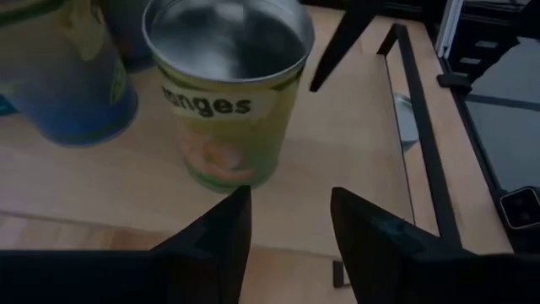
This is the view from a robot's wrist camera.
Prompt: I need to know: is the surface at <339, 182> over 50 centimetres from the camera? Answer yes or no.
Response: no

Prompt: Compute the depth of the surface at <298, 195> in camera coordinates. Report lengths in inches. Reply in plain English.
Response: The estimated depth of the surface at <298, 195> from the camera is 7.4 inches.

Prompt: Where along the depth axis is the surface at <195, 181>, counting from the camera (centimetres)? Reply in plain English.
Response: Along the camera's viewing axis, the surface at <195, 181> is 18.2 centimetres out.

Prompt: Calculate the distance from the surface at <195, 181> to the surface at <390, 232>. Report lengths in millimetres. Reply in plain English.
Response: The distance separating the surface at <195, 181> and the surface at <390, 232> is roughly 139 millimetres.

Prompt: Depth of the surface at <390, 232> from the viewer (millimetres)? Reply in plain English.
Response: Seen from the camera, the surface at <390, 232> lies at a depth of 69 millimetres.

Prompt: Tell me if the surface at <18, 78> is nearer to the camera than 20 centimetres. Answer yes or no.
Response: yes

